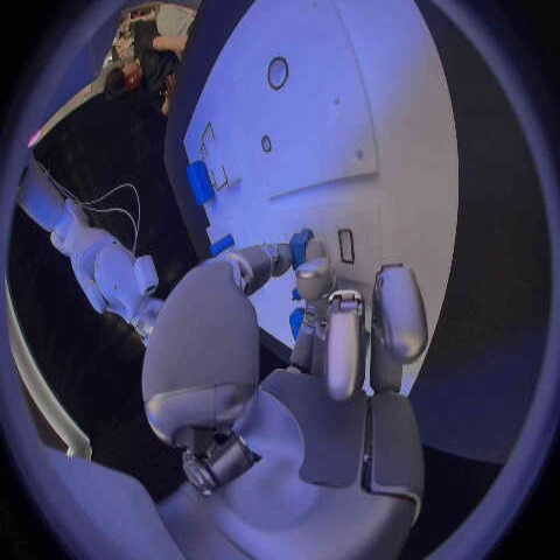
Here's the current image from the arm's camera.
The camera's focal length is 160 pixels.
Query: The white task board seen at <385, 130> — depth (centimeters)? Reply in plain English.
Result: From where the picture was taken, the white task board seen at <385, 130> is about 6.6 centimeters away.
Query: Where along the depth axis is point <232, 125>, counting from the camera (centimeters)? Reply in plain English.
Result: From where the picture was taken, point <232, 125> is about 13.8 centimeters away.
Query: At what distance from the camera does the small blue peg seen at <299, 245> appear (centimeters)? Reply in plain English.
Result: The small blue peg seen at <299, 245> appears at a camera distance of 12.7 centimeters.
Query: delta depth point <235, 242> vs point <270, 203> (centimeters)? Reply in plain English.
Result: Taking point <270, 203> as the reference, point <235, 242> is farther away by 8.9 centimeters.
